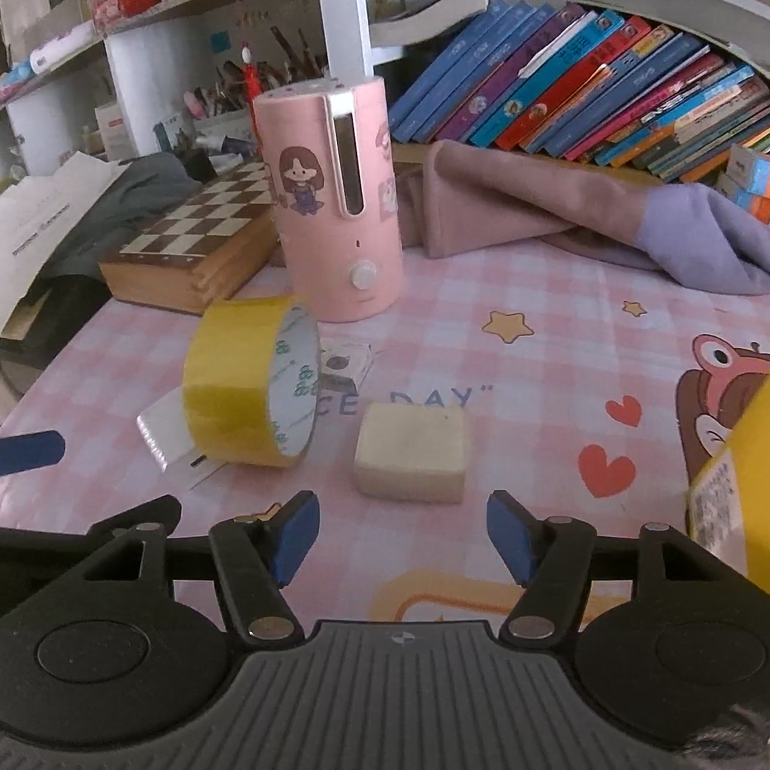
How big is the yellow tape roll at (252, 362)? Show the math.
True span ≈ 7.8 cm
Edges: (245, 462), (255, 299)
Apparent span = sqrt((255 - 245)^2 + (462 - 299)^2) = 163 px
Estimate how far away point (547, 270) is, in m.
0.345
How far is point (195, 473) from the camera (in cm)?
22.6
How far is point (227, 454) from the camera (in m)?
0.201
